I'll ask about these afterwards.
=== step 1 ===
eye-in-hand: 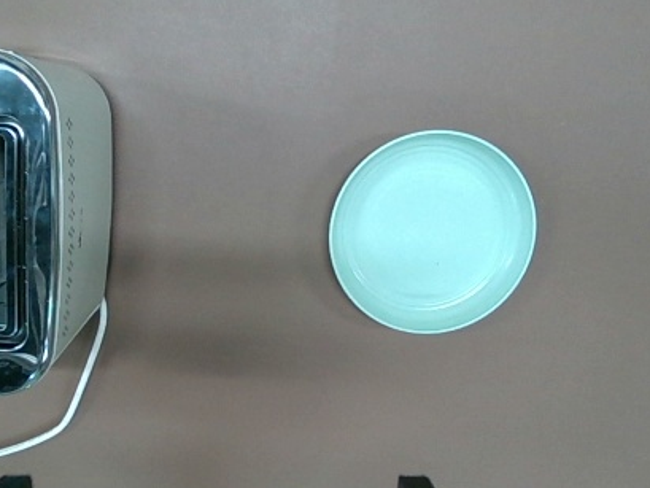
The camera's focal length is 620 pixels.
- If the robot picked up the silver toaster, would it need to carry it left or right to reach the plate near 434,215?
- right
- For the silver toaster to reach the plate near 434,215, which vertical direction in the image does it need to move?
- down
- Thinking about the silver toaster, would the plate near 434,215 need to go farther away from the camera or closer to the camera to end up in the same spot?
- closer
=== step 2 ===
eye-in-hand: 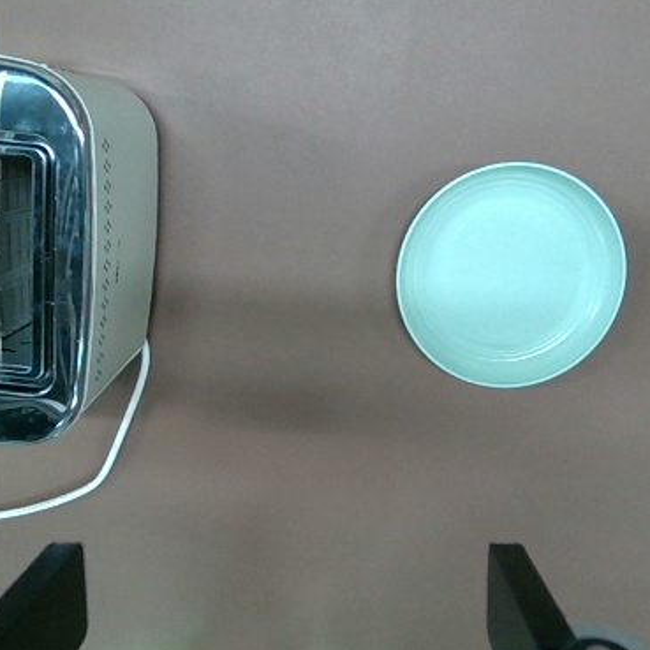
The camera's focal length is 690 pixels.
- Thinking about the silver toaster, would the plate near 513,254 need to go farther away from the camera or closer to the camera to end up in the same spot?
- closer
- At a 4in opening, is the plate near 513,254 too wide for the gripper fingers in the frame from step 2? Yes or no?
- yes
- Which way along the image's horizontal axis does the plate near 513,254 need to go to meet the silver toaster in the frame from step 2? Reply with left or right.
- left
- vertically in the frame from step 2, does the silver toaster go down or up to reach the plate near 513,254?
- down
